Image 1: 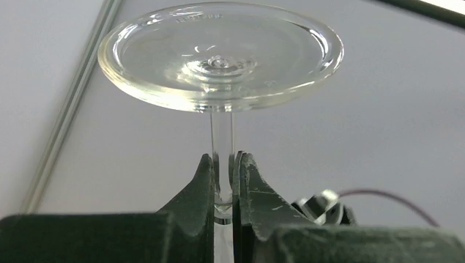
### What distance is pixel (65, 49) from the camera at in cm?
72.7 centimeters

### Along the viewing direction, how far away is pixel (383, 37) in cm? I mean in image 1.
66.2 centimeters

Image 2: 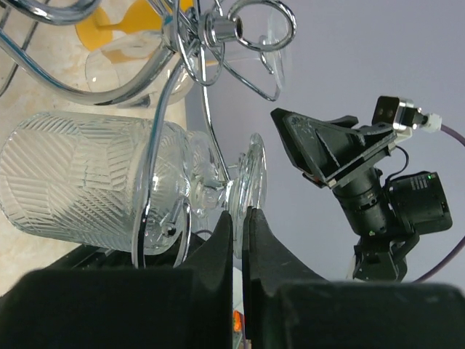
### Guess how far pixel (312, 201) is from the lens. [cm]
80.0 centimeters

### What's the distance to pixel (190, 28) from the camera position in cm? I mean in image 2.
15.6 centimeters

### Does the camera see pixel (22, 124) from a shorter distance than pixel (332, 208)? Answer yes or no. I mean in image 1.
no

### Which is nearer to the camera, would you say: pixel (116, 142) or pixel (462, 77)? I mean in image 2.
pixel (116, 142)

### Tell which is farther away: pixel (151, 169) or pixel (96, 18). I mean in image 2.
pixel (96, 18)

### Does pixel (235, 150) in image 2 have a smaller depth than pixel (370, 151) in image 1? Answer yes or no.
no

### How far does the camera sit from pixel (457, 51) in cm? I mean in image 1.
63.2 centimeters

